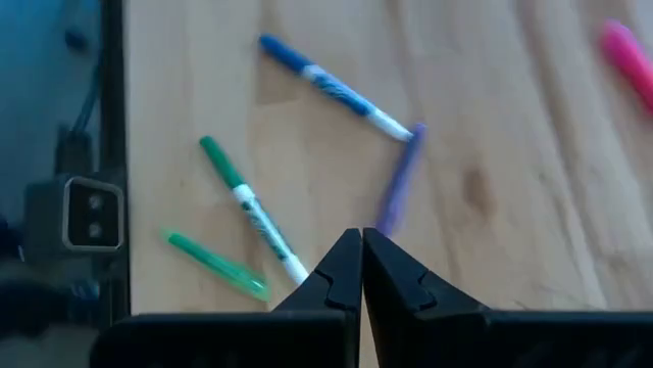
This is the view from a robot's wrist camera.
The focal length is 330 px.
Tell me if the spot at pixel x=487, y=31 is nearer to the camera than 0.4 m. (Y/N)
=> Y
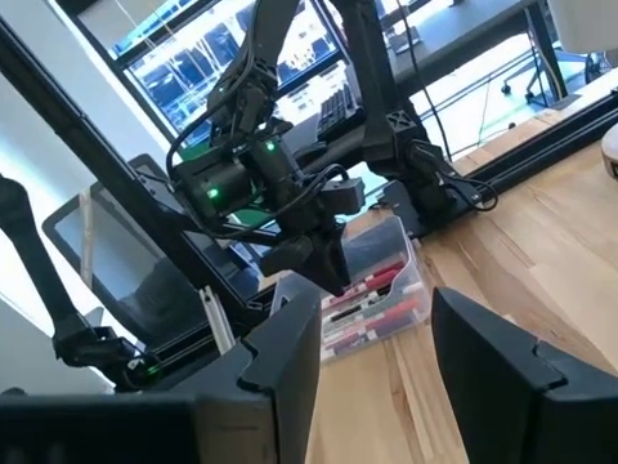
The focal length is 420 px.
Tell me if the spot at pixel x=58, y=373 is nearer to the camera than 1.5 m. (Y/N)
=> N
